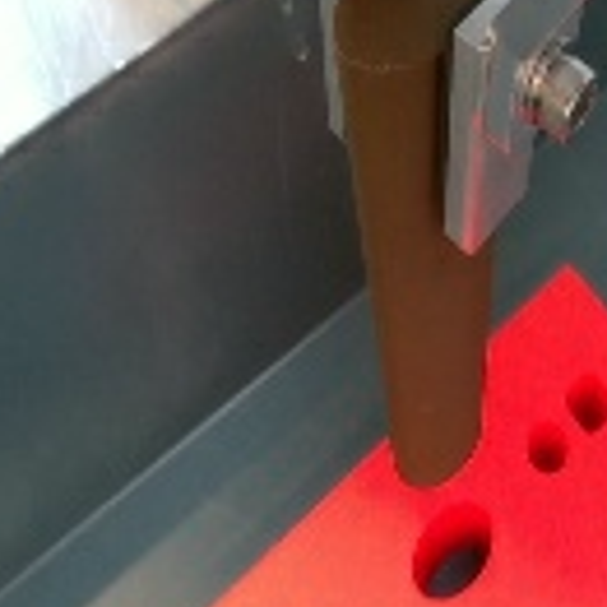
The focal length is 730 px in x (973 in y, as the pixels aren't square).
What's the z-distance of the surface at (553, 150) from the camera? In cm, please.
42.0 centimeters

I'd like the distance from the camera to the surface at (159, 405). In cm, please.
38.9 centimeters

In this picture, how far from the camera is the surface at (512, 169)? In cm, please.
12.8 centimeters

